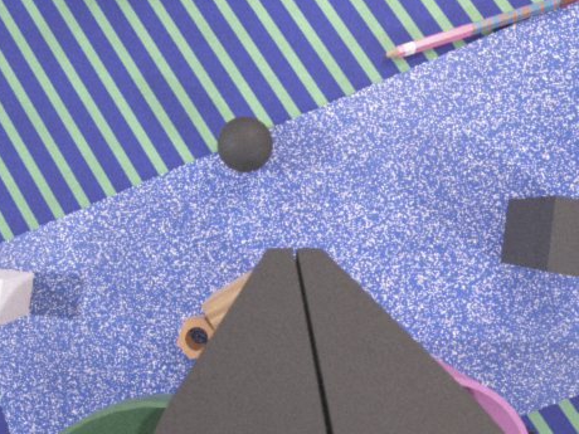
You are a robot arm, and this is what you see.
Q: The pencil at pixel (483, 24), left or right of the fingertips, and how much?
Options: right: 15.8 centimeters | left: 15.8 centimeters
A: right: 15.8 centimeters
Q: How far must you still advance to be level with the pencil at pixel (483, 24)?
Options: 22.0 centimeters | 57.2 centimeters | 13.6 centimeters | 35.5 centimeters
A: 22.0 centimeters
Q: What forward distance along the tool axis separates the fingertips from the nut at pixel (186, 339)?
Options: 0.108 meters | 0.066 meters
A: 0.108 meters
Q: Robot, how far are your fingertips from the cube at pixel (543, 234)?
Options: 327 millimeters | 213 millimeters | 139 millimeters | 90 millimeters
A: 213 millimeters
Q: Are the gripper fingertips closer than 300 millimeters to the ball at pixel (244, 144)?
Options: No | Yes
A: Yes
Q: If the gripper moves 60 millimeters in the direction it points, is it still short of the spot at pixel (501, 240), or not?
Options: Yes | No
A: Yes
